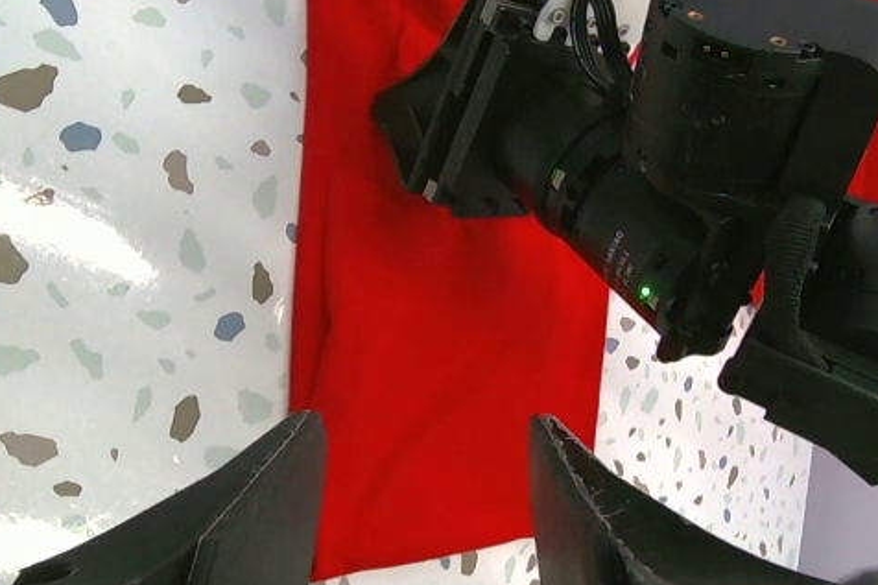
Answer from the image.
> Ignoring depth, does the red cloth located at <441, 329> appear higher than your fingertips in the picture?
yes
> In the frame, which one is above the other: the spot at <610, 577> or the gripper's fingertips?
the gripper's fingertips
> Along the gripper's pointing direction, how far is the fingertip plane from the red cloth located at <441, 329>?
18.7cm
